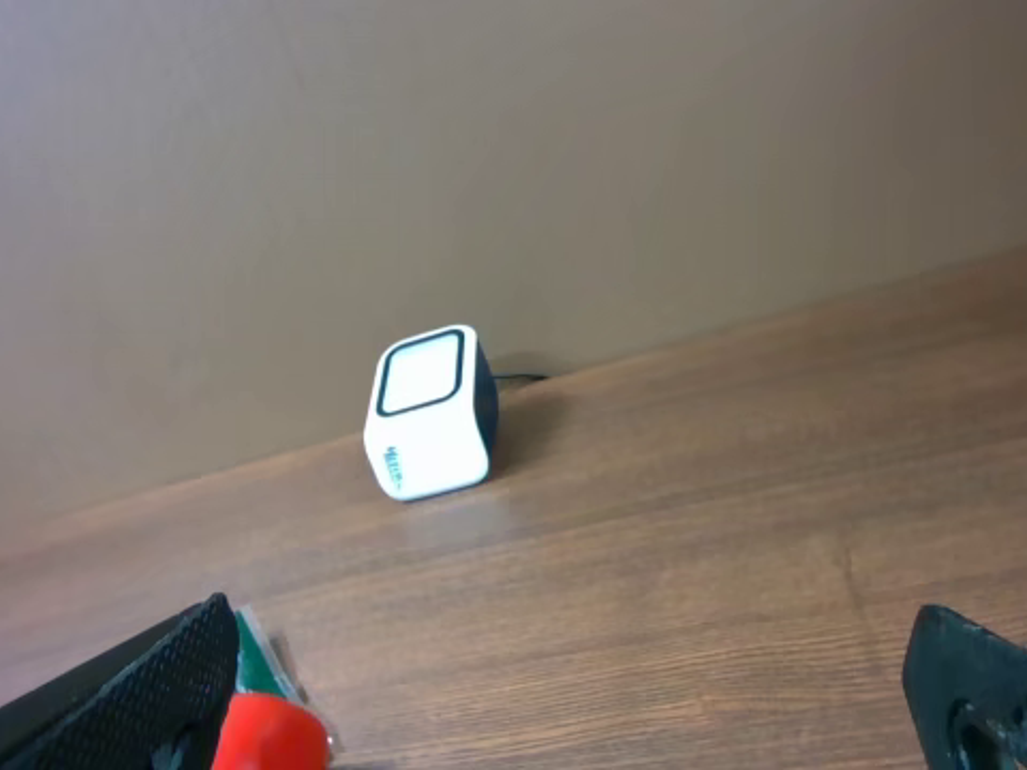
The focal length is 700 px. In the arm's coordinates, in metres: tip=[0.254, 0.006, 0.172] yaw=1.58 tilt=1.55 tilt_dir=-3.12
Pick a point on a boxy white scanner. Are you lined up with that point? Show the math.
Boxy white scanner: at (433, 405)
Going straight down, the gripper lands: below the image
Offset right in the image ≈ -0.149 m
Offset up in the image ≈ 0.379 m
Image right, in the arm's axes = (cos(yaw), sin(yaw)) = (cos(1.58), sin(1.58)) = (-0.009, 1.000)
Image up, in the arm's axes = (-sin(yaw), cos(yaw)) = (-1.000, -0.009)
Move = offset right × image right + offset up × image up = -0.149 × (-0.009, 1.000) + 0.379 × (-1.000, -0.009) = (-0.378, -0.152) m
Goal = tip + move = (0.254, 0.006) + (-0.378, -0.152) = (-0.124, -0.146) m
Length of the move = √((-0.378)² + (-0.152)²) = 0.407 m
Lined up (within 0.02 m)? 0.407 ≥ 0.02, so no
